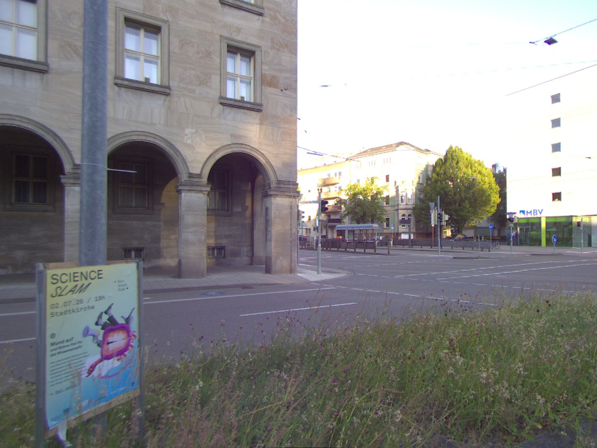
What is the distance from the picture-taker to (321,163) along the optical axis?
7760cm

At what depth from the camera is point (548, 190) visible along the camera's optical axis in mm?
51156

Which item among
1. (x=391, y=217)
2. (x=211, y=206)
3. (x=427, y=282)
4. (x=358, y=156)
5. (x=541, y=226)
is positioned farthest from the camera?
(x=358, y=156)

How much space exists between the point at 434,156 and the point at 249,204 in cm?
5795

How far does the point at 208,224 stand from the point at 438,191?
45.2 metres

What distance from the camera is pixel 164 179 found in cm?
1667

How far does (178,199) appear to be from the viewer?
546 inches

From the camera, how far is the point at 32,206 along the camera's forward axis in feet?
47.2

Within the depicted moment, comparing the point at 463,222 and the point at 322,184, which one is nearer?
the point at 463,222

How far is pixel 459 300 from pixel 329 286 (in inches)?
164

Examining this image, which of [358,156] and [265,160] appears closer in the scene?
[265,160]

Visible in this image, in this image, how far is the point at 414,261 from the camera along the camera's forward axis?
21.4 m

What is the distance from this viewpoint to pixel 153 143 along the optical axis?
13.6 meters

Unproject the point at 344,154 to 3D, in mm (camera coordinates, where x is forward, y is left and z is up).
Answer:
(75709, -9479, 13735)

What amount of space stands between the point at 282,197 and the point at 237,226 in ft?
12.2

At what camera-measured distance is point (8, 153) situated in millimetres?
14133

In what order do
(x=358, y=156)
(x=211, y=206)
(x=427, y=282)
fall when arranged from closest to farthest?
(x=427, y=282)
(x=211, y=206)
(x=358, y=156)

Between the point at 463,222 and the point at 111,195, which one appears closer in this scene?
the point at 111,195

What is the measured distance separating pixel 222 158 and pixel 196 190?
14.6 feet

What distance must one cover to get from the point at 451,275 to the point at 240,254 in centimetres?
975

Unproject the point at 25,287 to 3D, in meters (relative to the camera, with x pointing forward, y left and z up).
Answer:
(10.90, 7.94, -1.77)

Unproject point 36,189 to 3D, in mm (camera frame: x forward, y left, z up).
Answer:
(14770, 10296, 1313)

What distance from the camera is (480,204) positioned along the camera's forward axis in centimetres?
5893
